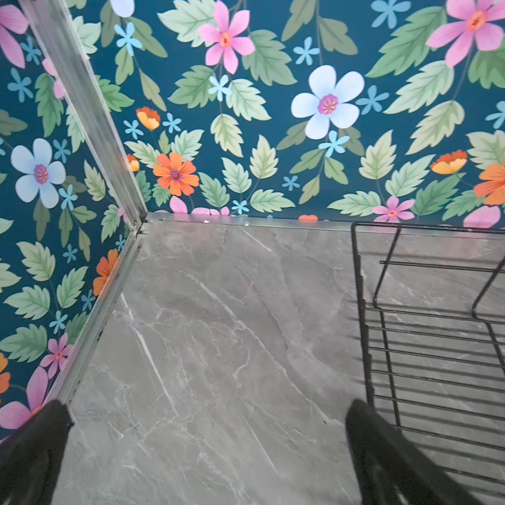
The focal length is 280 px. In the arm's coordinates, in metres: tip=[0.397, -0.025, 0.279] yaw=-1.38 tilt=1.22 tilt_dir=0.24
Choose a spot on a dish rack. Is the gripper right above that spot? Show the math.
Dish rack: at (480, 381)
Going straight down, the gripper lands at: (246, 493)
Gap right in the image: about 0.268 m
Gap up in the image: about 0.086 m
Image right, in the arm's axes = (cos(yaw), sin(yaw)) = (cos(-1.38), sin(-1.38)) = (0.190, -0.982)
Image up, in the arm's axes = (-sin(yaw), cos(yaw)) = (0.982, 0.190)
Move = gap right * image right + gap up * image up = 0.268 * (0.190, -0.982) + 0.086 * (0.982, 0.190) = (0.135, -0.247) m
New position = tip + move = (0.397, -0.025) + (0.135, -0.247) = (0.532, -0.272) m
Distance to move = sqrt(0.135^2 + (-0.247)^2) = 0.281 m
Lined up (within 0.02 m)? 0.281 >= 0.02, so no
